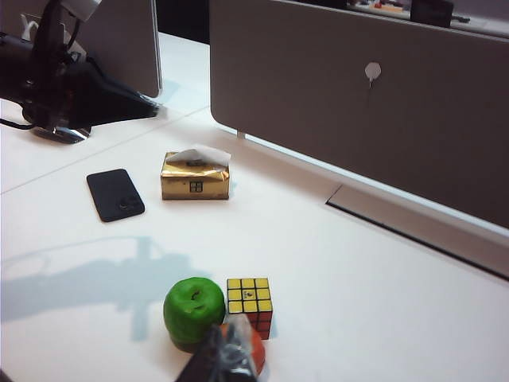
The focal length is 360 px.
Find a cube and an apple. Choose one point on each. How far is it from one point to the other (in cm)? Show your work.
Cube: pixel (248, 294), depth ≈ 47.8 cm
Apple: pixel (193, 306), depth ≈ 44.2 cm
Difference across the image ≈ 6.6 cm
Depth difference = 47.8 - 44.2 = 3.6 cm
Straight-line distance = sqrt(difference across the image^2 + depth difference^2) = sqrt(6.6^2 + 3.6^2) = 7.5 cm
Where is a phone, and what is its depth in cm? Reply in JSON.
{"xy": [117, 199], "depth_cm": 70.1}
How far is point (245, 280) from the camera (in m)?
0.498
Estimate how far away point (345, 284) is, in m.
0.585
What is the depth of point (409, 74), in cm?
67.6
